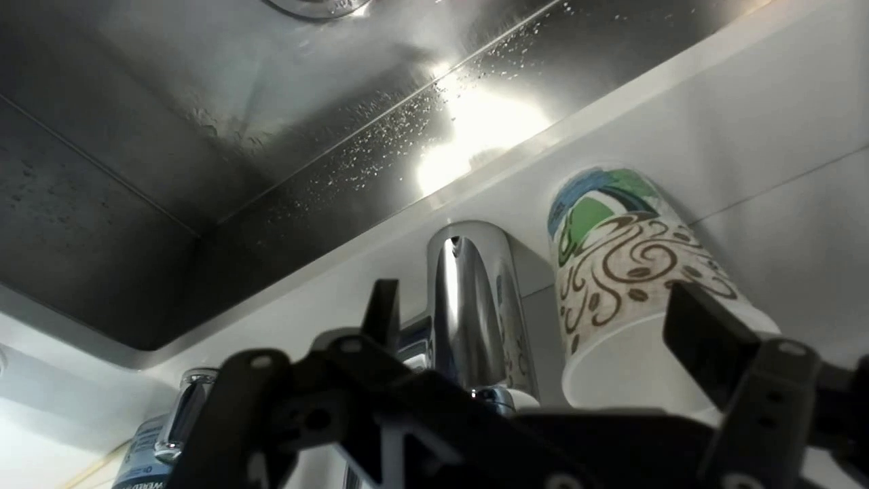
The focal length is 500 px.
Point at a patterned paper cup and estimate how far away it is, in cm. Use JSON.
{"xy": [629, 250], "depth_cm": 21.2}
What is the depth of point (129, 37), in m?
0.392
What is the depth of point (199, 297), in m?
0.447
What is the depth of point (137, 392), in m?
0.408
